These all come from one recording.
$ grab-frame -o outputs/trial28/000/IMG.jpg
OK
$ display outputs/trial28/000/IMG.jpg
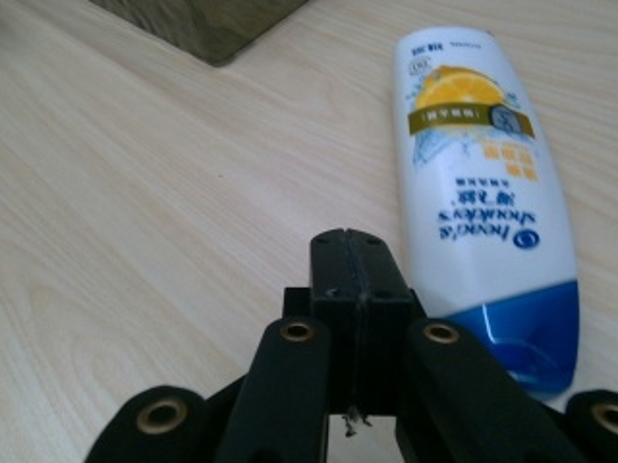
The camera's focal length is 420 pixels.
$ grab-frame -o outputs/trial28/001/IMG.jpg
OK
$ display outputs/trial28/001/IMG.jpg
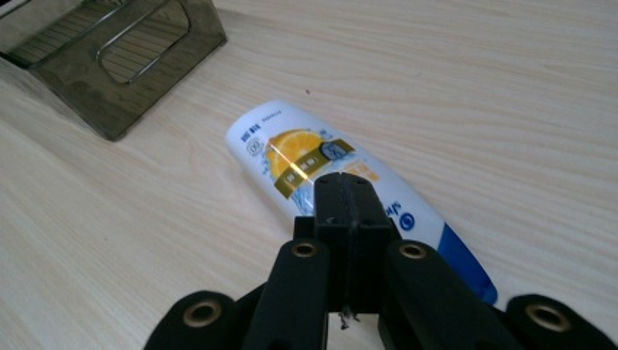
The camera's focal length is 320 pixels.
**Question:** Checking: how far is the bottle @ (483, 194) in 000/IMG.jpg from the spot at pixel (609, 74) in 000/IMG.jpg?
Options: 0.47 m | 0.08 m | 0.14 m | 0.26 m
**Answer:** 0.14 m

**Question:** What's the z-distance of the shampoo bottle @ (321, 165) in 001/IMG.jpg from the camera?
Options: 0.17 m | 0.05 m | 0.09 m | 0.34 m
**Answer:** 0.17 m

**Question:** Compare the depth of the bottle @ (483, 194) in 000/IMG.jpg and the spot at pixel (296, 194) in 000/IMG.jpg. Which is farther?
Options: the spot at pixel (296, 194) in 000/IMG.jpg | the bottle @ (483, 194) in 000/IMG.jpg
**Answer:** the spot at pixel (296, 194) in 000/IMG.jpg

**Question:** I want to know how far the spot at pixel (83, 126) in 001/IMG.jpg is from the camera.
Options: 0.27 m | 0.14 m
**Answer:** 0.27 m

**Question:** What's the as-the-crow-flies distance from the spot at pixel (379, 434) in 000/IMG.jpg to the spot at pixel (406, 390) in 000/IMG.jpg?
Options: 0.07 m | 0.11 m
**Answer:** 0.07 m

